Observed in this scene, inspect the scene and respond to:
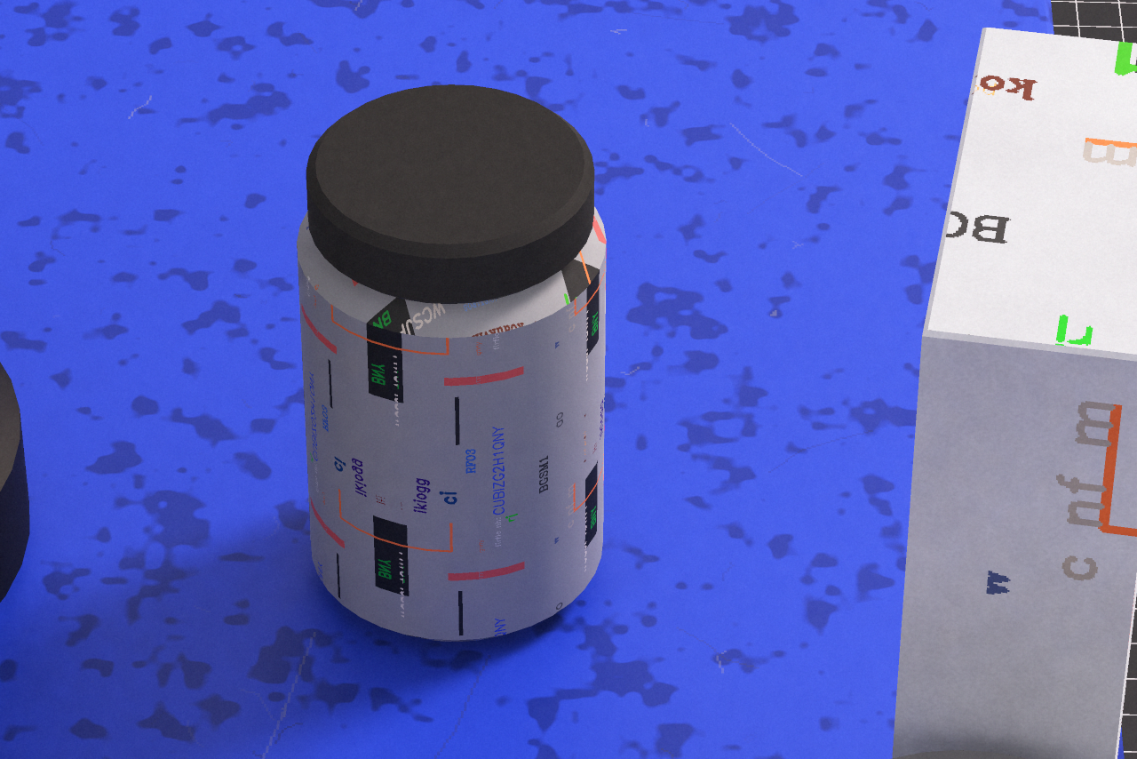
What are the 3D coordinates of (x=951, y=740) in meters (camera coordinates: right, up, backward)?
(0.067, -0.063, -0.745)

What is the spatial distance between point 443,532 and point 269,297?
137mm

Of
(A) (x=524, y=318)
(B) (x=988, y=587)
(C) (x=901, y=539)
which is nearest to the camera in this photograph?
(B) (x=988, y=587)

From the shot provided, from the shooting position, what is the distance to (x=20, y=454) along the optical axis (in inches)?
35.94

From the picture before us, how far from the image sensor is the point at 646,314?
99.5cm

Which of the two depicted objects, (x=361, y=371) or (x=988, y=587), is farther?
(x=361, y=371)

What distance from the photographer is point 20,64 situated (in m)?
1.07

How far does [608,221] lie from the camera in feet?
3.35

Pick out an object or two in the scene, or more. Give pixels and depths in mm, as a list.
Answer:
- jar (453, 362): 851 mm

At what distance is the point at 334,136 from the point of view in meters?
0.87

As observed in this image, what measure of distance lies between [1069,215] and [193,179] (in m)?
0.37

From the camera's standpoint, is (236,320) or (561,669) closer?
(561,669)

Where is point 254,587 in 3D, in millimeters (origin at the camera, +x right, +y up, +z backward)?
(-68, -45, -921)

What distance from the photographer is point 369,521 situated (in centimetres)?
88.5

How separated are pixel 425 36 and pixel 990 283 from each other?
404mm

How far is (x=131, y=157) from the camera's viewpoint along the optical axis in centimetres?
104.2

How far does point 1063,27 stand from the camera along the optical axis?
2259 millimetres

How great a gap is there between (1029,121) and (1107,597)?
8.4 cm
